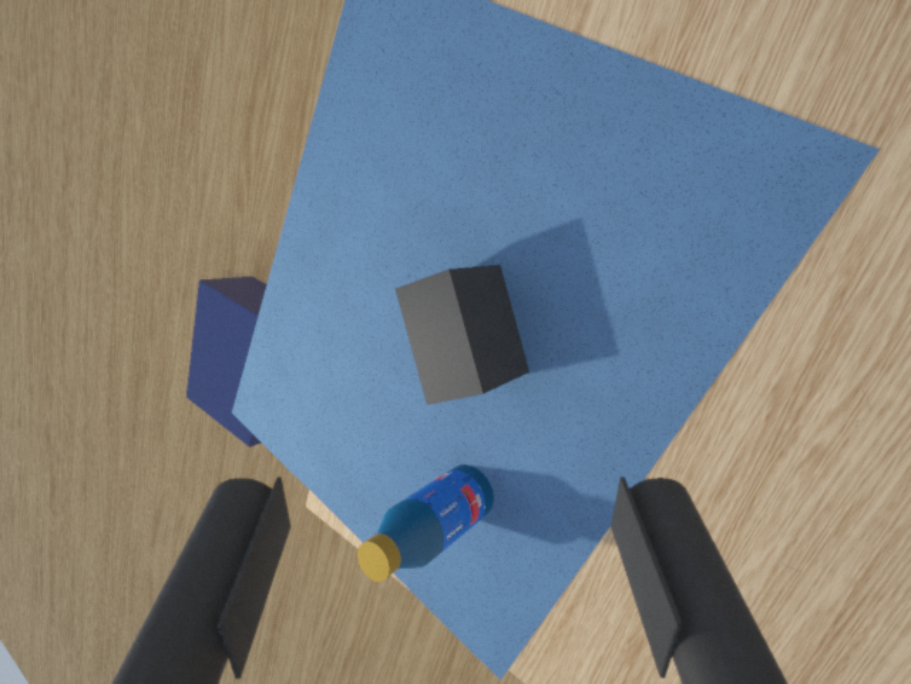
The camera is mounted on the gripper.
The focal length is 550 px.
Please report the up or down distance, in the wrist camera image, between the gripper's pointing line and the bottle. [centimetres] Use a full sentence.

Relative to where the jaws point in the wrist view, the bottle is 23.8 centimetres down.

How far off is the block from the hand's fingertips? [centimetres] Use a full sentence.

The distance separating the block from the fingertips is 28.2 centimetres.

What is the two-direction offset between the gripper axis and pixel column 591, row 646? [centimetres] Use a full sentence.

The sideways and vertical offset from the gripper's axis to pixel column 591, row 646 is 11.6 centimetres to the right and 36.3 centimetres down.

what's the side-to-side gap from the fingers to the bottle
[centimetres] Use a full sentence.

Relative to the jaws, the side-to-side position of the bottle is 1.9 centimetres to the left.

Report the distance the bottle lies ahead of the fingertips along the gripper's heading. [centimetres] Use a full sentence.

To be level with the bottle, the gripper must still advance 21.8 centimetres.

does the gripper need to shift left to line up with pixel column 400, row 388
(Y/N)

Y.

